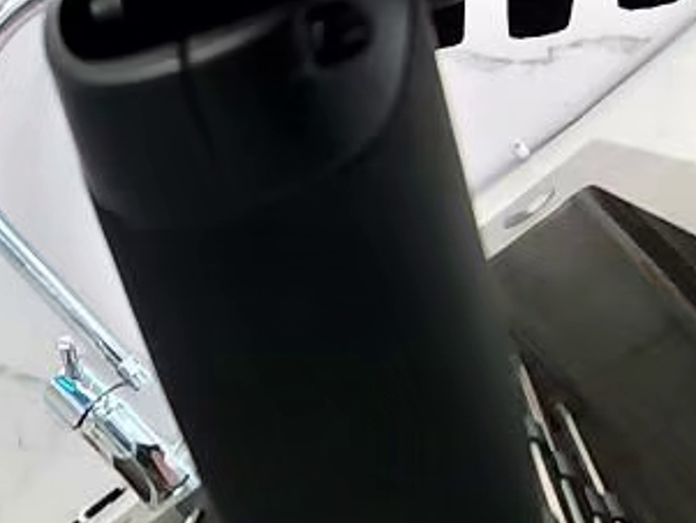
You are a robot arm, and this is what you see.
Operator: The point at <218, 396> or the point at <21, 366>, which one's closer?
Robot: point at <218, 396>
Operator: Say the depth of the point at <655, 31>. Answer in centimetres. A rough figure will do. Just the number.
Robot: 56
Operator: What's the range from the camera to the point at <1, 482>, in centimetres? A rough figure will do. Just the number.
Robot: 50
Operator: please estimate depth for the point at <176, 211>
Answer in centimetres. A rough figure will do. Just the number.
Robot: 5
Operator: the depth at the point at <278, 438>, in centimetres? A rough figure will do. Just the number.
Robot: 6
Operator: how far away is the point at <532, 468> from the camera in this shot
Answer in centimetres. A rough figure will do. Just the number.
Robot: 7
